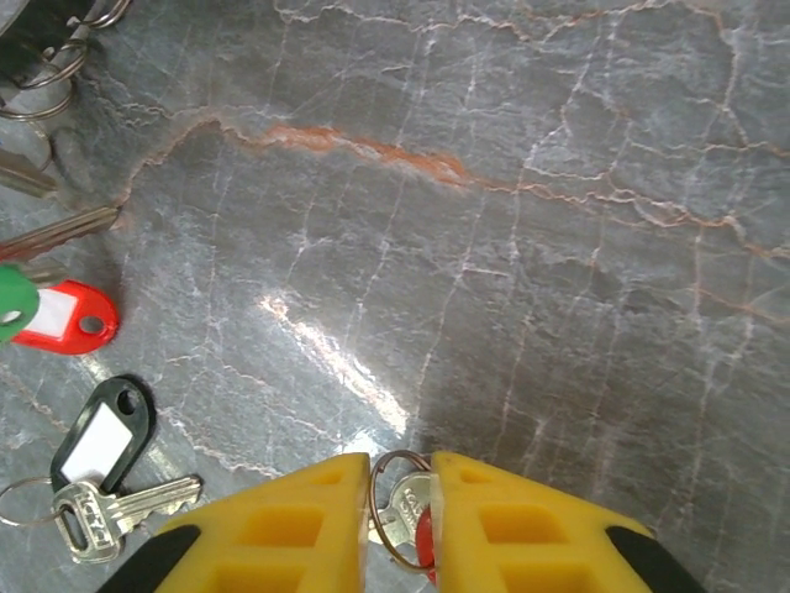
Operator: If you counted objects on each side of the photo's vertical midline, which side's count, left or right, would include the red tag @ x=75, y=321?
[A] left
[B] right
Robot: [A] left
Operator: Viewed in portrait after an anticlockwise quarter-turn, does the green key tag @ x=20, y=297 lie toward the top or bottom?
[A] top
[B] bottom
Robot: [B] bottom
